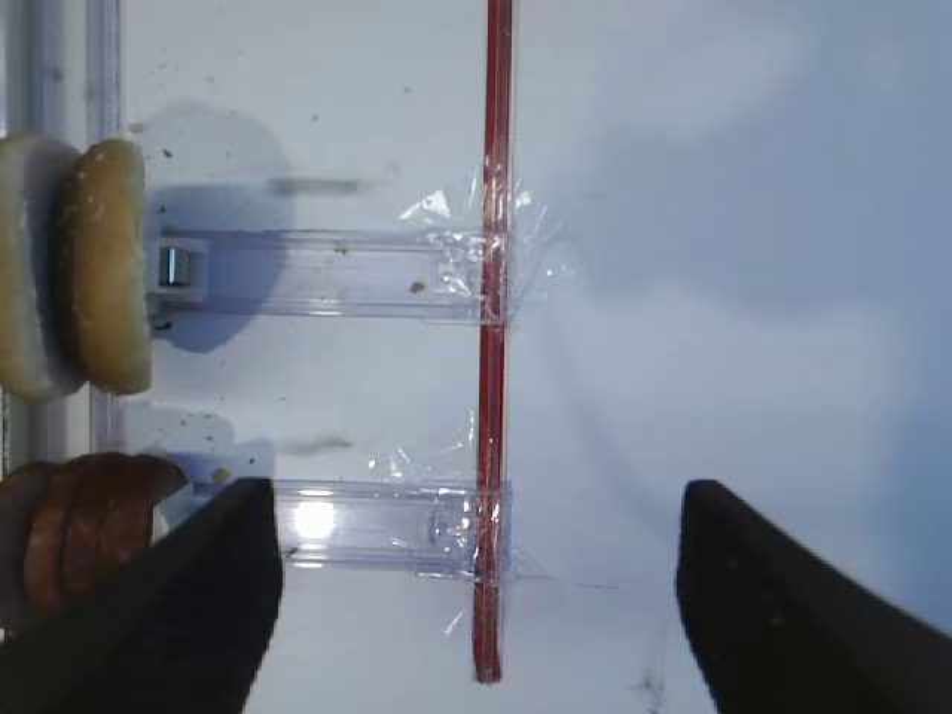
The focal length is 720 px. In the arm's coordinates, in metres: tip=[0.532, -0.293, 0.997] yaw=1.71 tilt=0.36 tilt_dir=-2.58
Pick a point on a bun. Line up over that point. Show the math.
Bun: pixel (37, 365)
Where the gripper would land: (542, 389)
Offset right in the picture ≈ -0.148 m
Offset up in the picture ≈ 0.018 m
Picture right, in the arm's axes = (cos(yaw), sin(yaw)) = (cos(1.71), sin(1.71)) = (-0.139, 0.990)
Picture up, in the arm's axes = (-sin(yaw), cos(yaw)) = (-0.990, -0.139)
Move = offset right · picture right + offset up · picture up = -0.148 · (-0.139, 0.990) + 0.018 · (-0.990, -0.139) = (0.003, -0.149) m
Target = tip + move = (0.532, -0.293) + (0.003, -0.149) = (0.535, -0.442) m
Distance to move = √(0.003² + (-0.149)²) = 0.149 m
Lined up before moving (within 0.02 m)? 0.149 ≥ 0.02, so no
